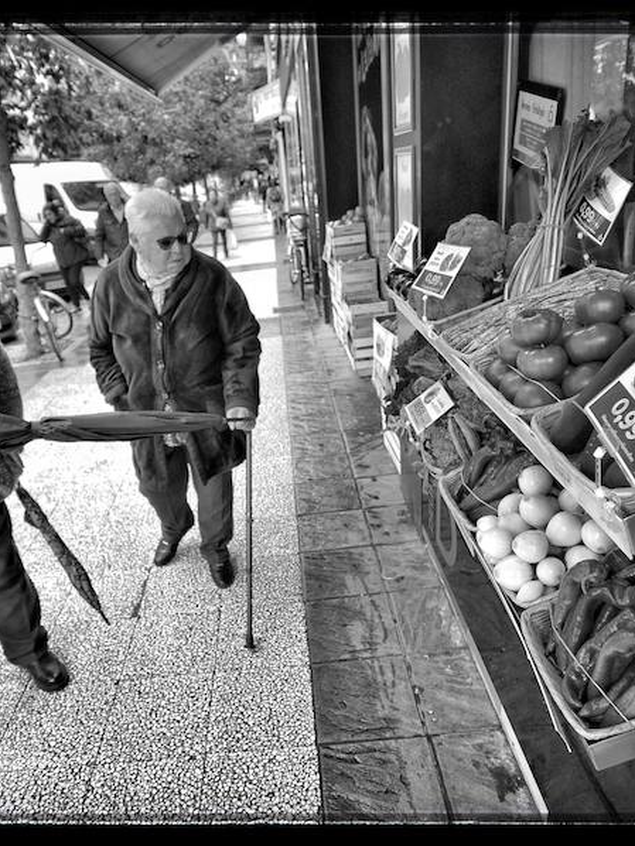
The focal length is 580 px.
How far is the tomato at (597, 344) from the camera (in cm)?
181.1
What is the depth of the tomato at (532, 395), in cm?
186.7
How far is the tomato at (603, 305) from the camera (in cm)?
186.6
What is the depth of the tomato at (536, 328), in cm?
197.8
